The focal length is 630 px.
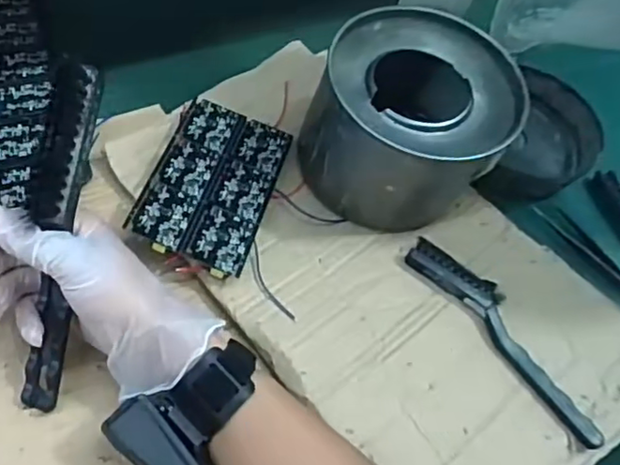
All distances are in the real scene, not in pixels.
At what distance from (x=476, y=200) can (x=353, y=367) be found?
19.7 centimetres

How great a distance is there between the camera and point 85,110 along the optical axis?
35.0cm

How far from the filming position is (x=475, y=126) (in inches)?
18.79

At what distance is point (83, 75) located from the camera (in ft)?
1.141

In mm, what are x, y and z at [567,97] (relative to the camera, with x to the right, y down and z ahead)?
(230, -129, 653)

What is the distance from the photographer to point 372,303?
19.59 inches

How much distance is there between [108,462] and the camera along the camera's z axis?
385 mm

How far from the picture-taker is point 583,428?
474mm

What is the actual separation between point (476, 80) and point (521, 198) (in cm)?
12.8

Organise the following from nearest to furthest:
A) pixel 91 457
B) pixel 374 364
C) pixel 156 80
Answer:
pixel 91 457
pixel 374 364
pixel 156 80

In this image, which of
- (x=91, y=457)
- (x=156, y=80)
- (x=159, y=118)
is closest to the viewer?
(x=91, y=457)

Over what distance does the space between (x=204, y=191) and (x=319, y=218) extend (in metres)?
0.101

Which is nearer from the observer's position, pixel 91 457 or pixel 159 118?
pixel 91 457

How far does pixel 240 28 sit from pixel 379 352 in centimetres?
50.8

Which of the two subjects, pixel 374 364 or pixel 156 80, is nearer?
pixel 374 364

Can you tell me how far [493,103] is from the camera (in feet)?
1.623

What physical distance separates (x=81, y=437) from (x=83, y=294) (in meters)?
0.104

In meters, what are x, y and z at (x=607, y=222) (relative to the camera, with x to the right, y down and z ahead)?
(0.237, -0.011, 0.596)

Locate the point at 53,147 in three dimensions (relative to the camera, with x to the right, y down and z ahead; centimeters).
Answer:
(-14.5, -4.8, 33.0)

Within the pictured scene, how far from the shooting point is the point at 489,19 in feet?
1.677

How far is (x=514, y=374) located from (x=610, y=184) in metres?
0.212

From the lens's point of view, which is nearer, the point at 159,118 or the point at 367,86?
the point at 367,86

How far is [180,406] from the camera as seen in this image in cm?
37.2
